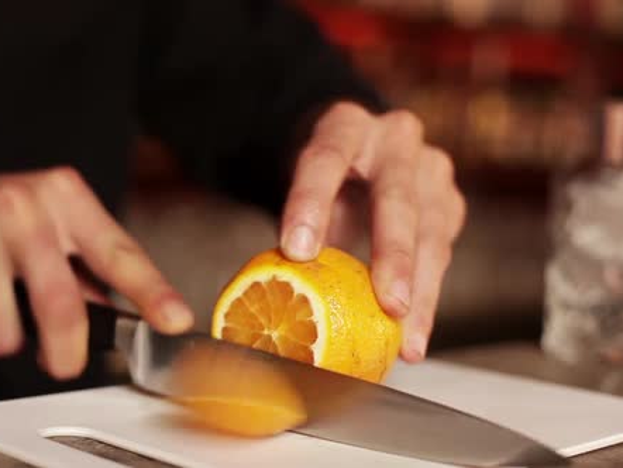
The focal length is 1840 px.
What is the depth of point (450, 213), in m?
0.843
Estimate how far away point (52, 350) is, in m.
0.785
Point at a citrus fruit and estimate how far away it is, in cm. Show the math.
Location: (310, 313)
Opposite edges: (223, 291), (401, 339)
Span in the image = √((401 − 223)² + (339 − 291)²) = 184 px
Physical span ≈ 7.5 cm
Depth = focal length × physical span / span in the image = 1840 × 7.5 / 184 = 75.0 cm
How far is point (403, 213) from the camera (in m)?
0.785
